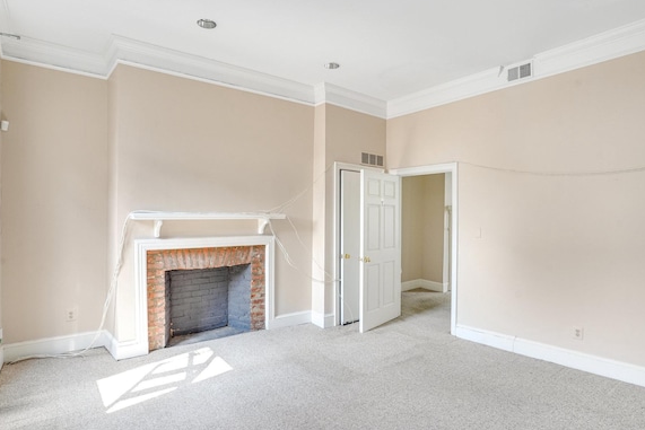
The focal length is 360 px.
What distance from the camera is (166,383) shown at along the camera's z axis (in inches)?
119

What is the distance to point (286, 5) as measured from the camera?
291 centimetres

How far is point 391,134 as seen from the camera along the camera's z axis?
5265mm

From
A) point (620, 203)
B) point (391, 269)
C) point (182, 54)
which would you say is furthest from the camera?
point (391, 269)

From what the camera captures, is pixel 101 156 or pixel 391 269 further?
pixel 391 269

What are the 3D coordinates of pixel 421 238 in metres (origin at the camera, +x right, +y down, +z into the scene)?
(2.01, 0.49, 7.34)

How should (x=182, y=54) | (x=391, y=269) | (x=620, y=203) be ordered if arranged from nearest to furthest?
(x=620, y=203) → (x=182, y=54) → (x=391, y=269)

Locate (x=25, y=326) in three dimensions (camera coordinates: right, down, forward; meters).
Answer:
(-2.86, 1.08, 3.50)

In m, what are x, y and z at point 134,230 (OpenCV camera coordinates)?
(-1.85, 0.16, 3.62)

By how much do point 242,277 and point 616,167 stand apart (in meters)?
4.03

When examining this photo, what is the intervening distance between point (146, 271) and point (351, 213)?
256 cm

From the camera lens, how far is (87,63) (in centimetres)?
379

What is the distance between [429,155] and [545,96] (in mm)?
1409

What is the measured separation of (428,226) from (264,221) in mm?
4082

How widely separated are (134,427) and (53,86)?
3.27 metres

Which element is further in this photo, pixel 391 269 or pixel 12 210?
pixel 391 269

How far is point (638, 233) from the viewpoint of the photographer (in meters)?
3.09

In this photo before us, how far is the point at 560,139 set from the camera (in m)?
3.57

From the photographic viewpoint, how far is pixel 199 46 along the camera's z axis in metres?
3.66

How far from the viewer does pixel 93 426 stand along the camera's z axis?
94.3 inches

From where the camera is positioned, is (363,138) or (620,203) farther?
(363,138)

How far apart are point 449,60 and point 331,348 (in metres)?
3.30

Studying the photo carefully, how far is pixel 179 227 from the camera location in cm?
385
